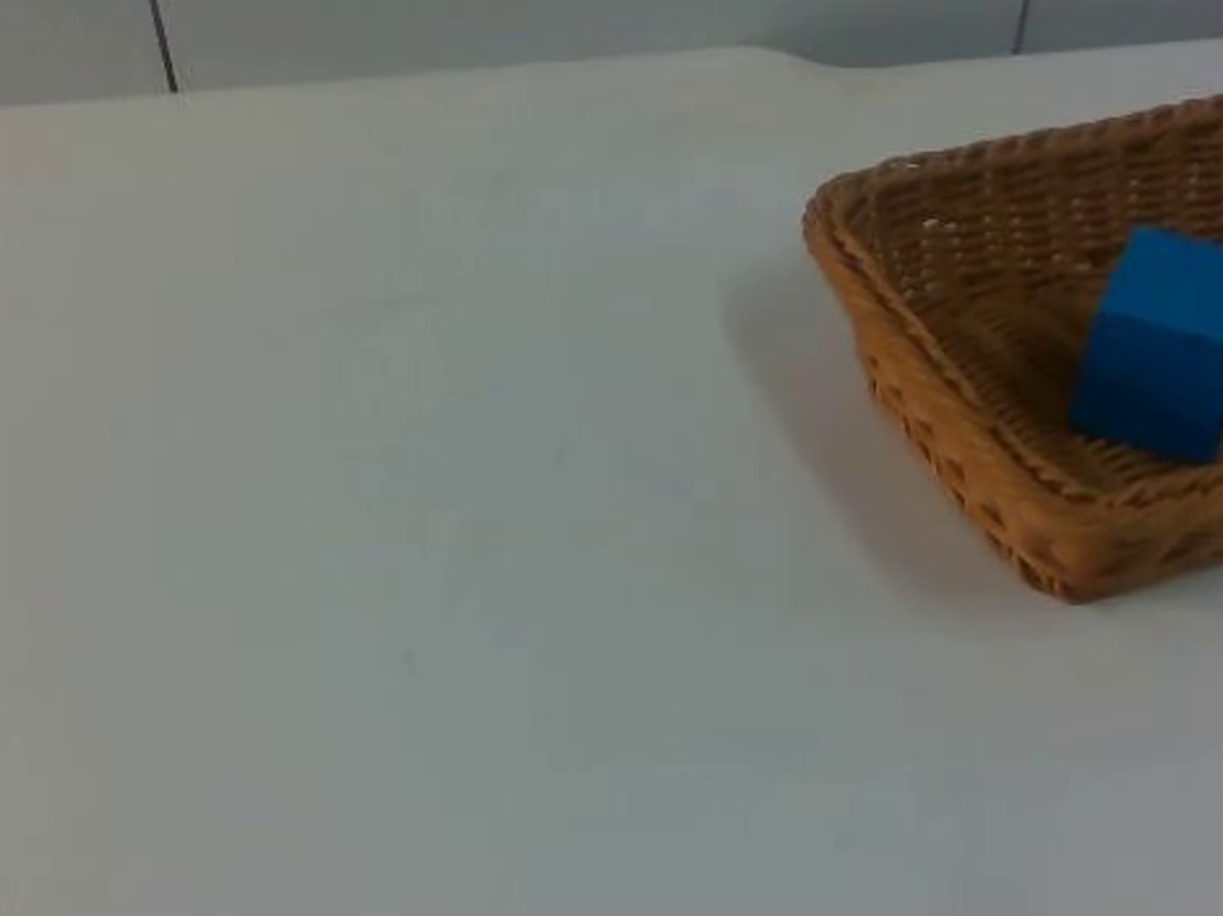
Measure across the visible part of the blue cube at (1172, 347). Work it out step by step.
Actual size ≈ 6.9 cm
Opposite edges: (1142, 448), (1205, 240)
Apparent size = √((1205 − 1142)² + (448 − 240)²) = 217 px
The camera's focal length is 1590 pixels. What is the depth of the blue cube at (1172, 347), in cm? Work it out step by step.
Distance from the camera = focal length × actual size / apparent size = 1590 × 6.9 / 217 = 50.6 cm
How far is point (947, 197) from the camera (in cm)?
57.9
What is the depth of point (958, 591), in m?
0.526
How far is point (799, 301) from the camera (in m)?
0.626
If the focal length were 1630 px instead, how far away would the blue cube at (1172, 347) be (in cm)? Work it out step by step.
Distance from the camera = focal length × actual size / apparent size = 1630 × 6.9 / 217 = 51.8 cm
